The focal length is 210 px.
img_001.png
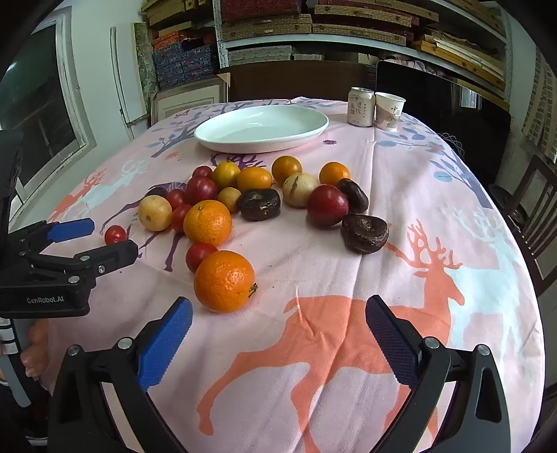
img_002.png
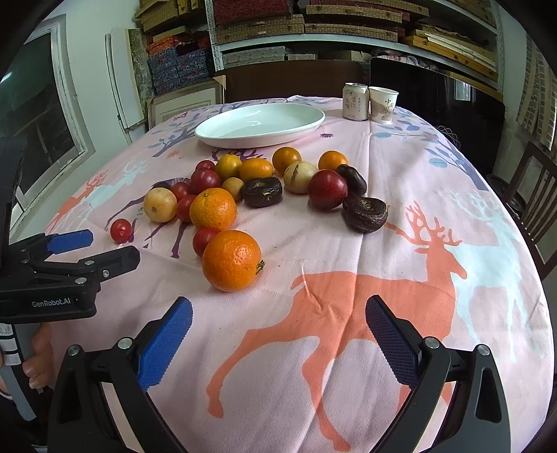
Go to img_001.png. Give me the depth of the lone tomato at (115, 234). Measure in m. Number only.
0.194

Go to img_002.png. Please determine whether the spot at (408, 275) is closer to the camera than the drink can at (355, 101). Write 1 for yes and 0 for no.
1

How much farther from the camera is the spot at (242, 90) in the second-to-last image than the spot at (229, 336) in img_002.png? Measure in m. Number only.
0.938

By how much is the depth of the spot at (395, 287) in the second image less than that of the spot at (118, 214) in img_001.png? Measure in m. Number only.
0.107

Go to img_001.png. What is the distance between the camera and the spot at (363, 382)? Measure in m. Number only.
0.109

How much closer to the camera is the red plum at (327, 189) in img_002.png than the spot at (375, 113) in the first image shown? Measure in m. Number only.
0.205

